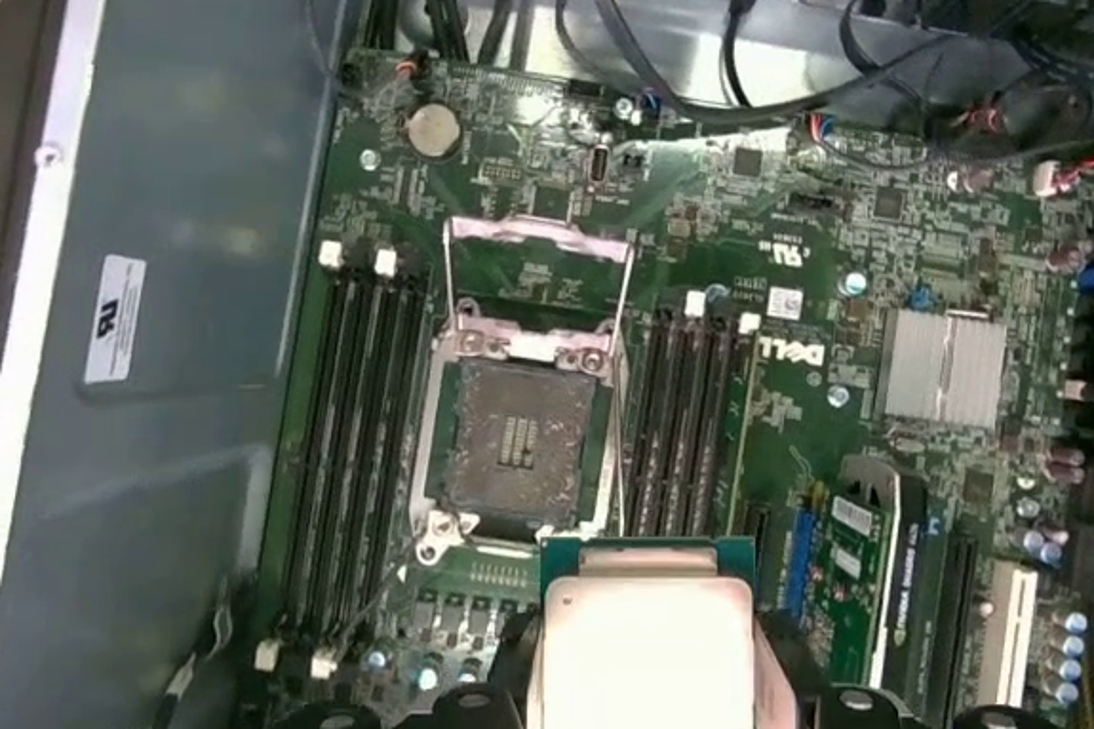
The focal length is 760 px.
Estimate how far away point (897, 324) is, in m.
0.288
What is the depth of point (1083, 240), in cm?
29.2
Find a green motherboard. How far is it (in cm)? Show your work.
Location: (826, 381)
Edge pixels: (291, 382), (1055, 483)
Size in pixels = √((1055 − 291)² + (483 − 382)²) = 771 px
Physical size ≈ 30.1 cm
Distance from the camera = focal length × physical size ÷ size in pixels = 760 × 30.1 ÷ 771 = 29.7 cm
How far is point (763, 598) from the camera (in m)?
0.292
